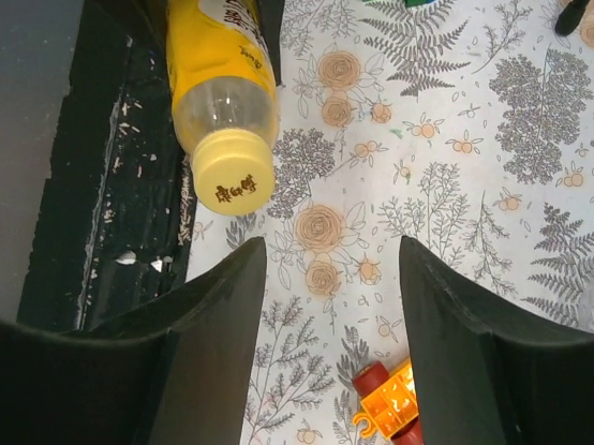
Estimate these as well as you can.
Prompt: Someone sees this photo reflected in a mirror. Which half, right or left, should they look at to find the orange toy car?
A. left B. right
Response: A. left

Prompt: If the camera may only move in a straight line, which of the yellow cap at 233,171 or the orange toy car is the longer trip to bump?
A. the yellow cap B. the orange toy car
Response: B. the orange toy car

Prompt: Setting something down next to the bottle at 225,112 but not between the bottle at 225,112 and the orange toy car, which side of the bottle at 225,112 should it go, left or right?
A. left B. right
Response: A. left

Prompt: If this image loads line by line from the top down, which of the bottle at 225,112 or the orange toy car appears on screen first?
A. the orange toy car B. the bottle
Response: B. the bottle

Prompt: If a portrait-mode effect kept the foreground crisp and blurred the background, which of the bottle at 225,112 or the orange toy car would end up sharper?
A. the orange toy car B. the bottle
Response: B. the bottle

